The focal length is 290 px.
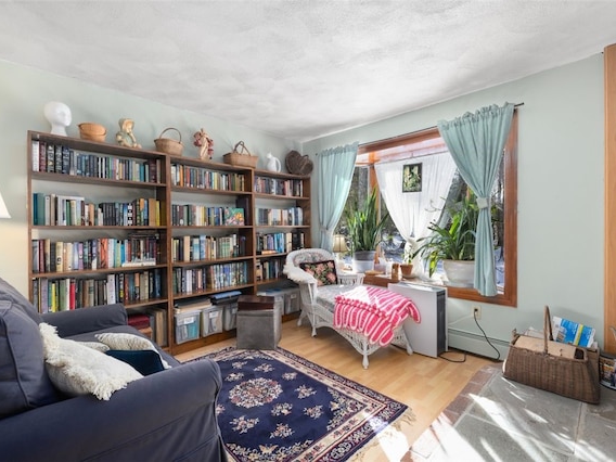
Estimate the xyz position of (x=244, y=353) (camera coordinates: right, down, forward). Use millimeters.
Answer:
(-601, 1165, 2822)

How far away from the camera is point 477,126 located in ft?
8.44

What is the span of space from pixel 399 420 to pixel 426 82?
260cm

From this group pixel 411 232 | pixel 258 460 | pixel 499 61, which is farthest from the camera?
pixel 411 232

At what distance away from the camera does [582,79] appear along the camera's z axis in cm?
212

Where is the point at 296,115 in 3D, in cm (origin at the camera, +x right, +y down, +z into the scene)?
(-12, -129, 329)

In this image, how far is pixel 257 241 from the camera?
3621 millimetres

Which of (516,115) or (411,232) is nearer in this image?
(516,115)

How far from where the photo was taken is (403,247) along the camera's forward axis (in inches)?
135

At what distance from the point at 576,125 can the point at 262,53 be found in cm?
240

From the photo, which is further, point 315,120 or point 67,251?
point 315,120

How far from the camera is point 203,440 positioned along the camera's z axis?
3.85 feet

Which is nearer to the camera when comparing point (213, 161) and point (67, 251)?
point (67, 251)

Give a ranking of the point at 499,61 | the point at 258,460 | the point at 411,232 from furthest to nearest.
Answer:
the point at 411,232
the point at 499,61
the point at 258,460

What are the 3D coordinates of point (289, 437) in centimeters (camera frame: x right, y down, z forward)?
(-11, 117, 167)

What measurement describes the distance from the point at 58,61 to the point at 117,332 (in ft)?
6.74

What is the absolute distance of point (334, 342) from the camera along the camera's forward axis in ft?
10.1

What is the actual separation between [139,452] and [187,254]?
2.14 meters

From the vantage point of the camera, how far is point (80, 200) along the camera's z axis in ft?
8.05

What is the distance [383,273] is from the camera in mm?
3471

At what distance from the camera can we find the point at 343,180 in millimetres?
3703

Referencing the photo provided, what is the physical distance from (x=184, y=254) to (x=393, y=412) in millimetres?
2294

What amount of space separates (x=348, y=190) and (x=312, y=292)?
53.9 inches
